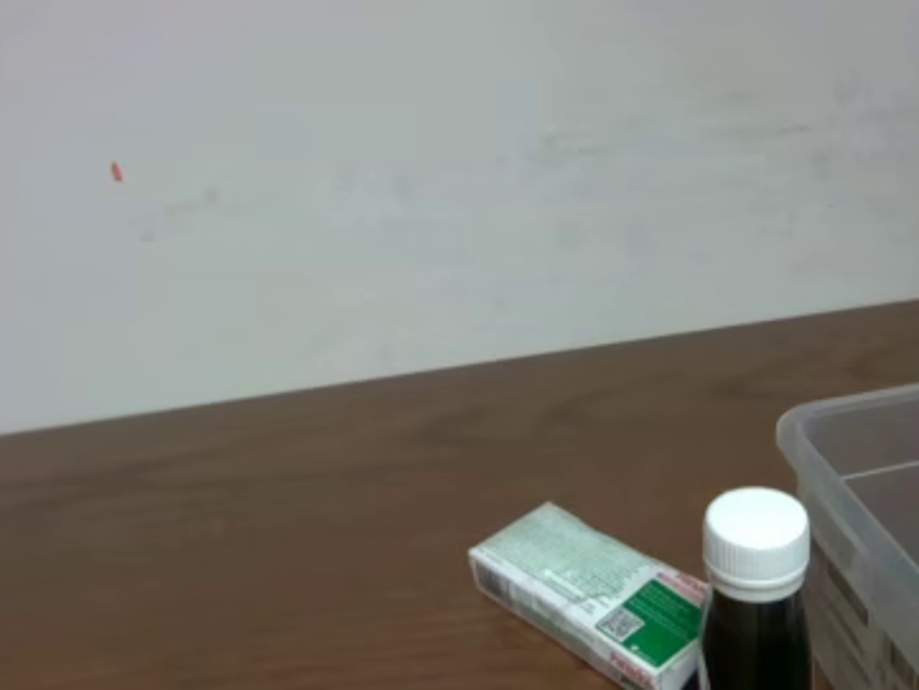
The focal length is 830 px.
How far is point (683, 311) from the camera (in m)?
0.624
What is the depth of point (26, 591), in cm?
42.7
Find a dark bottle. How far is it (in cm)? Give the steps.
Pixel: (757, 528)
Edge pixels: (701, 658), (810, 658)
Apparent size = 810 − 701 = 109 px
Physical size ≈ 3.2 cm
Distance = focal length × physical size ÷ apparent size = 830 × 3.2 ÷ 109 = 24.4 cm
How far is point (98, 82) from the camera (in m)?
0.499
